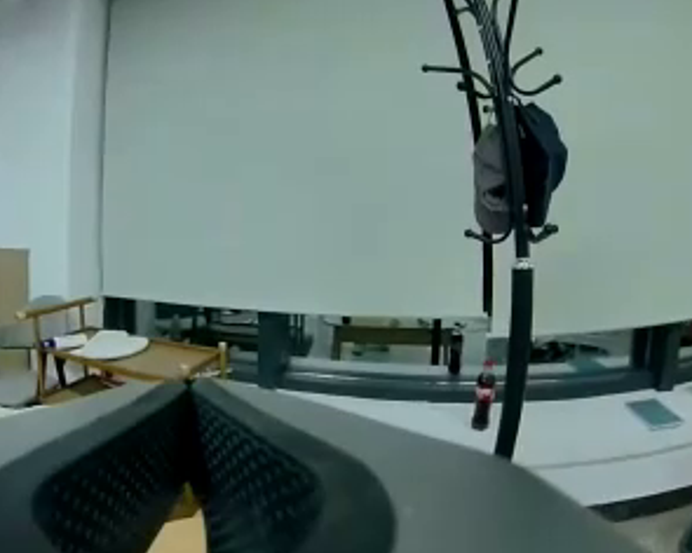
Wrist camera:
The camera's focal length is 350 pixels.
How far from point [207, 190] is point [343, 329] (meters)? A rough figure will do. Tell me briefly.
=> Straight line: 1.3 m.
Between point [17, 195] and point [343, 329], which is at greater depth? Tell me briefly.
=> Point [343, 329] is more distant.
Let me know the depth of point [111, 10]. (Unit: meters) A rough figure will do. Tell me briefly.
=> About 1.3 m.
